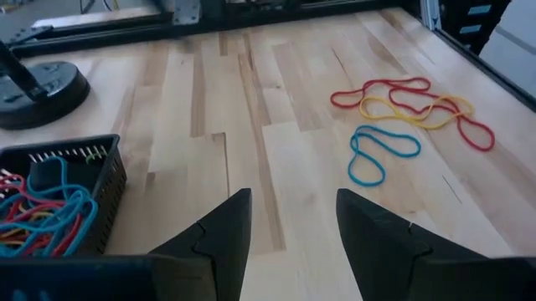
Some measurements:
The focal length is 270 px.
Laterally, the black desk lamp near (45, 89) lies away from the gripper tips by 0.315 metres left.
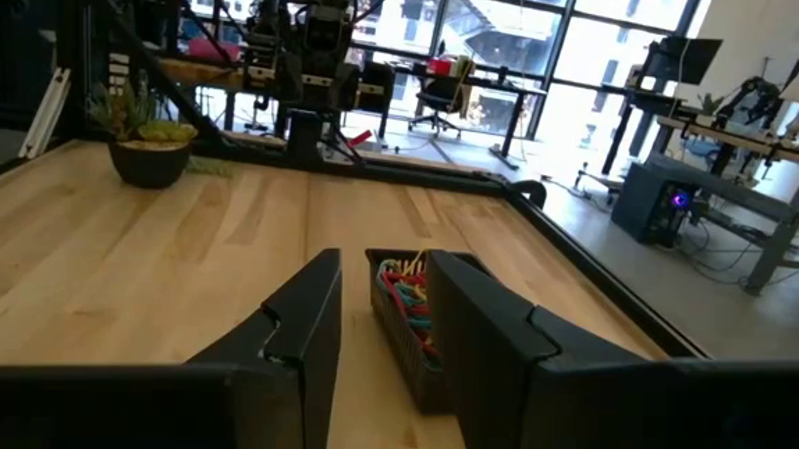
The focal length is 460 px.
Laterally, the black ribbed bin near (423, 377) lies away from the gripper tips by 0.037 metres right.
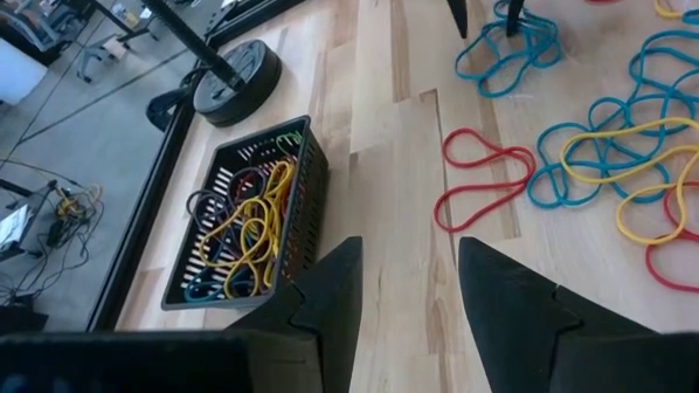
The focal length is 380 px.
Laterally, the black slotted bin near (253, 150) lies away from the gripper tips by 0.125 metres left.
